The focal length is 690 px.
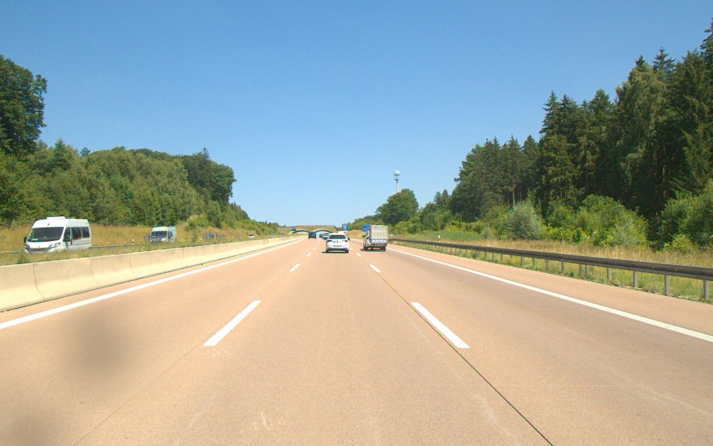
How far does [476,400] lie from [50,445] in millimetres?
3589

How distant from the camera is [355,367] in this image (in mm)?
7866

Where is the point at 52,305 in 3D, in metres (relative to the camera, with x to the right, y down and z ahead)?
(-6.22, 1.61, 14.02)

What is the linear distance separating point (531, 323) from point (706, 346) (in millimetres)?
2934

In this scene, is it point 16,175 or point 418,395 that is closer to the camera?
point 418,395

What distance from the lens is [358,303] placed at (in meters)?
14.9

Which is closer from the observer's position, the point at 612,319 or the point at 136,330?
the point at 136,330

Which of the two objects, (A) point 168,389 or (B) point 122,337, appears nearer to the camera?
(A) point 168,389

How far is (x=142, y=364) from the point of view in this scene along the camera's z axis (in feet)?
26.0

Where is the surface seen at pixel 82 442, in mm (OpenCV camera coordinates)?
(-1995, 1522, 4993)

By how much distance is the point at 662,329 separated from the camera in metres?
11.0

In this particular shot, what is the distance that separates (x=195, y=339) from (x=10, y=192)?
73.7 m

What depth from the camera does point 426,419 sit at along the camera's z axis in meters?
5.67

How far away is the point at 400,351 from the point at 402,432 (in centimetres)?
349

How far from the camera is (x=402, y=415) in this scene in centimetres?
585

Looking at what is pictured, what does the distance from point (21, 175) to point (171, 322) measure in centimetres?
7442

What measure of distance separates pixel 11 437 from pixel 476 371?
4.66 metres

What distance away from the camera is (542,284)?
799 inches

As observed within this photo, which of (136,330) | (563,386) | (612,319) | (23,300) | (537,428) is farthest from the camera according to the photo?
(23,300)

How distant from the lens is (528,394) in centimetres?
657

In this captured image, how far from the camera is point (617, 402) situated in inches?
250

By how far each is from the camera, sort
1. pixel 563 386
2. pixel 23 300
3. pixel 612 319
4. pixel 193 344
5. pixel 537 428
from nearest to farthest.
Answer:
1. pixel 537 428
2. pixel 563 386
3. pixel 193 344
4. pixel 612 319
5. pixel 23 300

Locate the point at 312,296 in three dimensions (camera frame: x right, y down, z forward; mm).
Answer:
(-1042, 1671, 16296)
